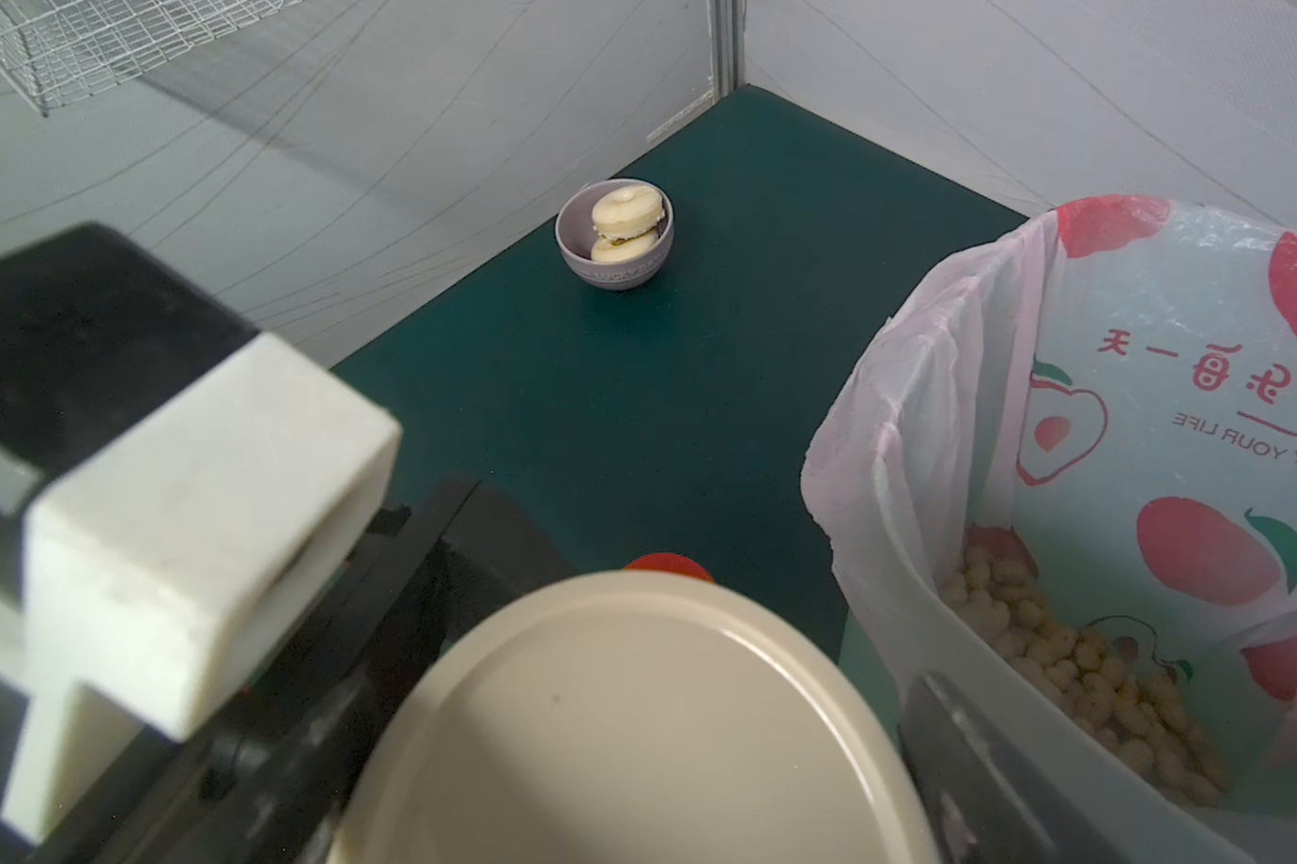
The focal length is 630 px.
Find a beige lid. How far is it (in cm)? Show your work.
Position in the image: (631, 765)
Edges: (374, 754), (895, 754)
Size in pixels = 895 - 374 = 521 px
True size ≈ 6.9 cm
Depth = focal length × true size / size in pixels = 630 × 6.9 / 521 = 8.3 cm
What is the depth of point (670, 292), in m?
0.643
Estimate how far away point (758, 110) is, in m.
0.818
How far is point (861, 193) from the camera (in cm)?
69.6
